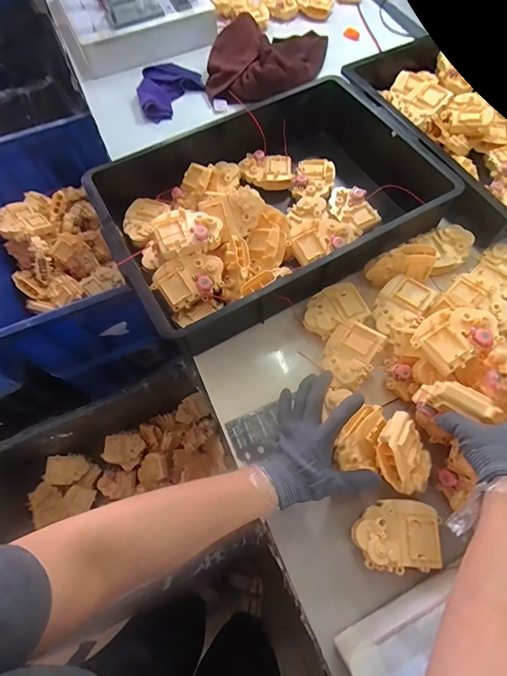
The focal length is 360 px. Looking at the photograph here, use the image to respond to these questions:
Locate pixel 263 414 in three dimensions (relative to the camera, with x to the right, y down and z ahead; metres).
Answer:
(0.014, 0.107, 0.508)

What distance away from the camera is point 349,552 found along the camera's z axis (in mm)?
433

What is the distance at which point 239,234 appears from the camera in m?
0.565

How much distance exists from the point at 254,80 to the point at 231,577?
124.0cm

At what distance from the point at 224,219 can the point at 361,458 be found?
1.263ft

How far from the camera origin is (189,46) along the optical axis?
901 millimetres

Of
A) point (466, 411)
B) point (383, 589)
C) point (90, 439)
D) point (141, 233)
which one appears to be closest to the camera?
point (466, 411)

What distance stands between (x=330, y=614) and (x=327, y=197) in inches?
23.85

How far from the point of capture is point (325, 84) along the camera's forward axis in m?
0.674

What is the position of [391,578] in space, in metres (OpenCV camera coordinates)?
(0.158, 0.275, 0.415)

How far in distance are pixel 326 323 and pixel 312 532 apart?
274 mm

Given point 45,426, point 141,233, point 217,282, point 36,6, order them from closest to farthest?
point 217,282 → point 141,233 → point 45,426 → point 36,6

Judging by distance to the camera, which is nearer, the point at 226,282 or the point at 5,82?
the point at 226,282

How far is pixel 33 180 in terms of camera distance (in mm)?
923

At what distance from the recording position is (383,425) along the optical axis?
1.446ft

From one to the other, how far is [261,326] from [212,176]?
0.896ft

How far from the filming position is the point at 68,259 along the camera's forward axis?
836 millimetres

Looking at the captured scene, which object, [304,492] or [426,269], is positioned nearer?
[304,492]

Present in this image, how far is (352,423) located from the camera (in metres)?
0.448

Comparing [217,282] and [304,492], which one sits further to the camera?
[217,282]

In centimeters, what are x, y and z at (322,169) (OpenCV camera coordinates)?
(12.5, -30.4, 65.9)

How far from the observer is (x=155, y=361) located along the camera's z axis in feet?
3.358

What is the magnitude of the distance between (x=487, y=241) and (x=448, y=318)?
0.243 metres
